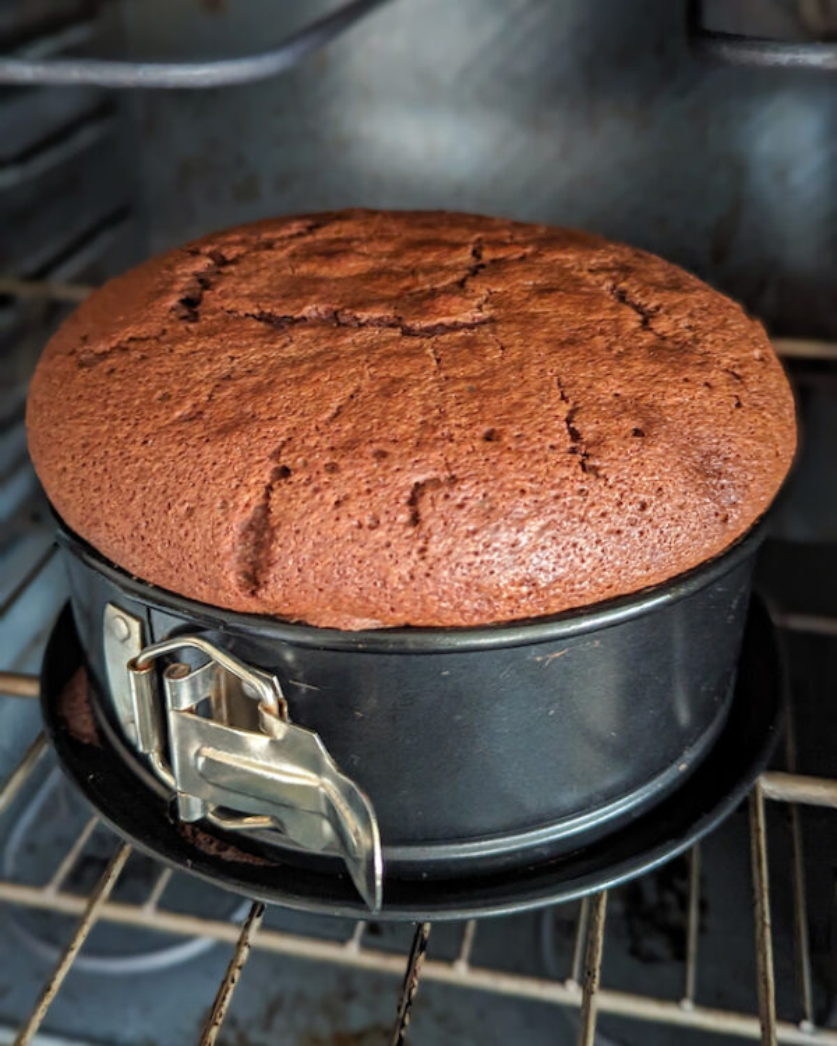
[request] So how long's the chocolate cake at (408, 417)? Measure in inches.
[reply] 9.3 inches
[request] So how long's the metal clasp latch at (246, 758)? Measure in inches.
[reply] 4.2 inches
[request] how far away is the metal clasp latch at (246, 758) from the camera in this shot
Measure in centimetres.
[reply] 50.0 centimetres
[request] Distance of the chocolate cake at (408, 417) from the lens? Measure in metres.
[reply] 0.510 metres
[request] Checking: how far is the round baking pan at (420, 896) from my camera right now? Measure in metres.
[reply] 0.524 metres
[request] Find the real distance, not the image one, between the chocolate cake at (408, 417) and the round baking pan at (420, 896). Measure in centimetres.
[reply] 14.8 centimetres
